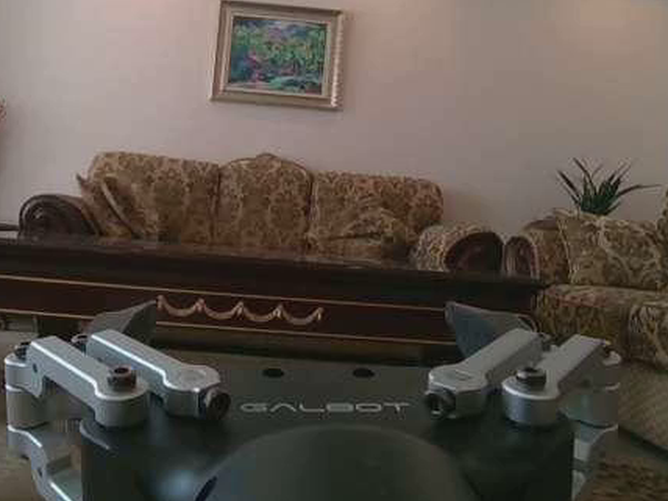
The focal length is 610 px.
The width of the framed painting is 0.76 m.
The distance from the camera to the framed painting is 3.76 m.
